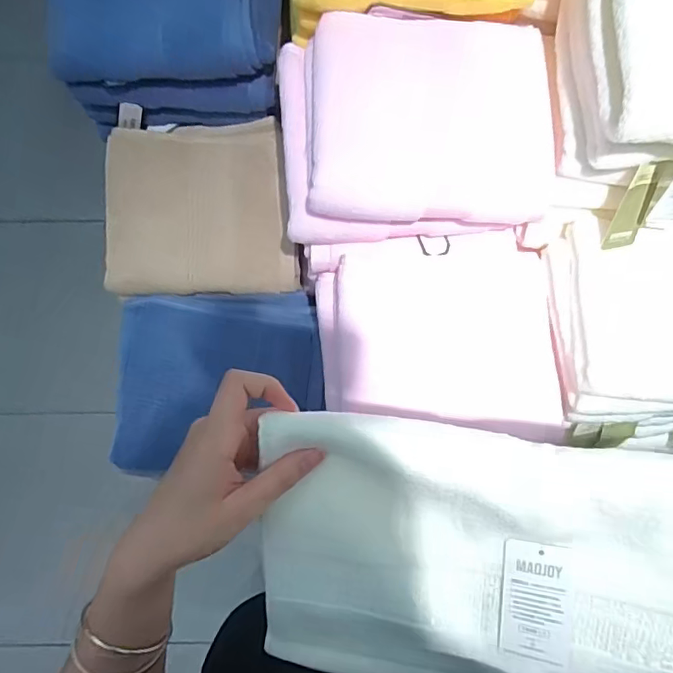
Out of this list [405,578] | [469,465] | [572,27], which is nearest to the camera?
[469,465]

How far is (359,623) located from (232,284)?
1.117ft

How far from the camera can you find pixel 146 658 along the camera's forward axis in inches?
12.90

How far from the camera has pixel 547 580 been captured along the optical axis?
0.956ft

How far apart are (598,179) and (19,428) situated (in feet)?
7.308

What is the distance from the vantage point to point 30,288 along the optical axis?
80.29 inches

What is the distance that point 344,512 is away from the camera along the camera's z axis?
319 mm

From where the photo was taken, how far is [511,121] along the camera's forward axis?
1.441 feet

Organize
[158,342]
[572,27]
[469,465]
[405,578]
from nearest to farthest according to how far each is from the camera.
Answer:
[469,465]
[405,578]
[572,27]
[158,342]

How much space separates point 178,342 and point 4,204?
6.160ft

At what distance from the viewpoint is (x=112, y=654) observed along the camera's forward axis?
1.042ft

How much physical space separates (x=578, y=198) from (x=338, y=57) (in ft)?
0.769

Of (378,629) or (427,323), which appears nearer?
(378,629)

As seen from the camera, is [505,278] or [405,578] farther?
[505,278]

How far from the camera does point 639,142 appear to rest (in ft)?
1.189

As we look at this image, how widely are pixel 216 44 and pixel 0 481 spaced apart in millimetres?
2122

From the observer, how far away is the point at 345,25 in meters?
0.433

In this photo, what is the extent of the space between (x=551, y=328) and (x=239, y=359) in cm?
30.6

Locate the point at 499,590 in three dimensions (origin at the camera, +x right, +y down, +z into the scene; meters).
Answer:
(0.099, 0.155, 0.307)

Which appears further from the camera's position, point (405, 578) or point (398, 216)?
point (398, 216)

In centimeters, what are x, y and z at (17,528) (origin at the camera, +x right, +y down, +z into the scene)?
(-129.0, 78.1, 208.8)

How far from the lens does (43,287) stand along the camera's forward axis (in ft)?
6.801

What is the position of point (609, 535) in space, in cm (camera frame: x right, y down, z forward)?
(14.8, 10.8, 27.2)
